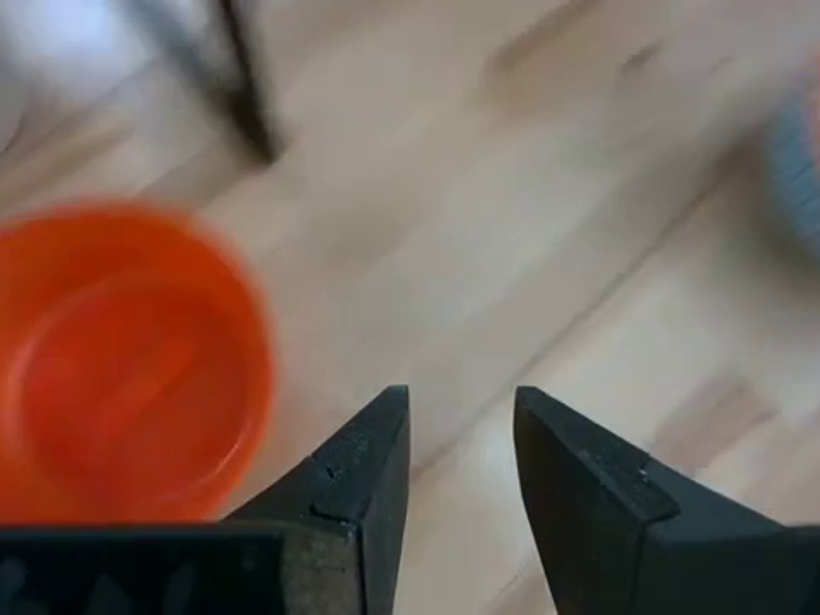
Where in the image do you see the red-orange bowl, and how far from the camera (in cm)? (86, 369), 21.4 cm
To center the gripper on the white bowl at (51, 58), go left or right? No white bowl in this image.
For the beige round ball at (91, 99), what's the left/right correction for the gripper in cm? Not in view.
